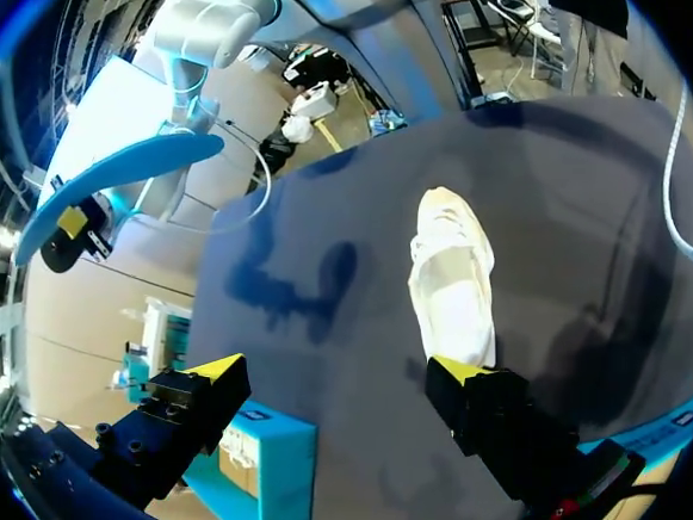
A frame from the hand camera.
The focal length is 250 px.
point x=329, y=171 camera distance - 62 cm.
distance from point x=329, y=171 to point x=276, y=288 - 32 cm.
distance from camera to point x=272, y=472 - 29 cm.
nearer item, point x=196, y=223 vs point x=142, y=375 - Point x=142, y=375.
